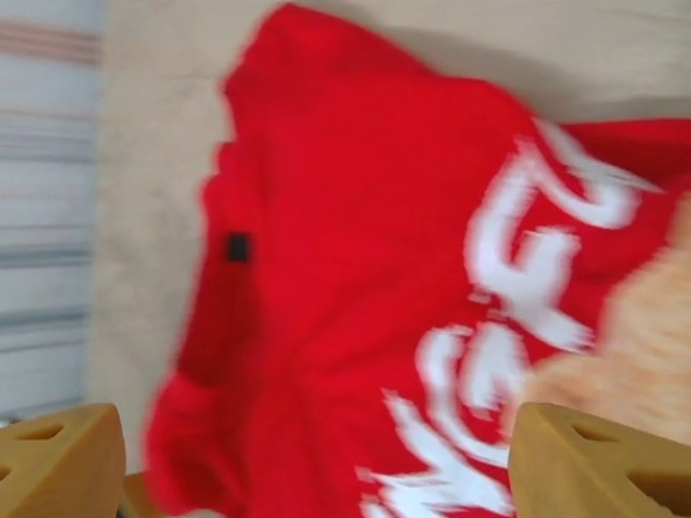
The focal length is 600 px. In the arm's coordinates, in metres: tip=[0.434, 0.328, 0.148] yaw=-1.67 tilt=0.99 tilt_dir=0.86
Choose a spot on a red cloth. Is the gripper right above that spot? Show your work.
Red cloth: at (328, 408)
Spot straight below the gripper: (605, 357)
Offset right in the image: about -0.135 m
Offset up in the image: about -0.047 m
Image right, in the arm's axes = (cos(yaw), sin(yaw)) = (cos(-1.67), sin(-1.67)) = (-0.099, -0.995)
Image up, in the arm's axes = (-sin(yaw), cos(yaw)) = (0.995, -0.099)
Move = offset right * image right + offset up * image up = -0.135 * (-0.099, -0.995) + (-0.047) * (0.995, -0.099) = (-0.033, 0.139) m
Goal = tip + move = (0.434, 0.328) + (-0.033, 0.139) = (0.401, 0.467) m
Length of the move = sqrt((-0.033)^2 + 0.139^2) = 0.143 m
Lined up (within 0.02 m)? 0.143 >= 0.02, so no
